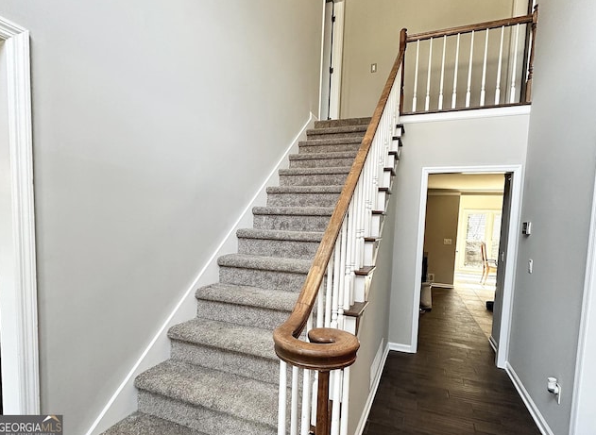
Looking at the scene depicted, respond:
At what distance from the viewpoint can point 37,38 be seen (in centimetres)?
123

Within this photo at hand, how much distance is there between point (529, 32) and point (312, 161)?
2854 millimetres

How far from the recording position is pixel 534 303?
7.96 feet

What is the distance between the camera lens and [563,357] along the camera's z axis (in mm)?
1903

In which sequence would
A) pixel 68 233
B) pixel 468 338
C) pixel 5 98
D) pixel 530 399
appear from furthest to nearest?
pixel 468 338
pixel 530 399
pixel 68 233
pixel 5 98

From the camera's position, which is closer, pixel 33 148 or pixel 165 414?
pixel 33 148

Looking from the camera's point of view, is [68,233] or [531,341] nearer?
[68,233]

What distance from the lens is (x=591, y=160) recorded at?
174 cm

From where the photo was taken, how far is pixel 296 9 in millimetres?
3504

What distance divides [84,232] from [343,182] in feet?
6.96

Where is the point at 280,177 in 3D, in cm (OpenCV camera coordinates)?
(-18, -42, 324)

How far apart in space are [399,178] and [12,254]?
127 inches

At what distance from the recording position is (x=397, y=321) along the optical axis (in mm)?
3447

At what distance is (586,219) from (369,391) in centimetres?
185

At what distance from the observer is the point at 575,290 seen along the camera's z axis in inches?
71.1

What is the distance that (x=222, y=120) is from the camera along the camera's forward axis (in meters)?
2.40

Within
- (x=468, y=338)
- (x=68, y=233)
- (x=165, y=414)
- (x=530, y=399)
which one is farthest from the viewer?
(x=468, y=338)

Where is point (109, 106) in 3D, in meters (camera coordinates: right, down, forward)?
(-0.94, -0.56, 1.53)

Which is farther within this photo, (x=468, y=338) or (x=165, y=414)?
(x=468, y=338)

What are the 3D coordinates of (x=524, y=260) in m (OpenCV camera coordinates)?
(2.03, 0.39, 2.72)

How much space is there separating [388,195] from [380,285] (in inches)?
30.3

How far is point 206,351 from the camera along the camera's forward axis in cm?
185

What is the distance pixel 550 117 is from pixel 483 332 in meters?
3.02
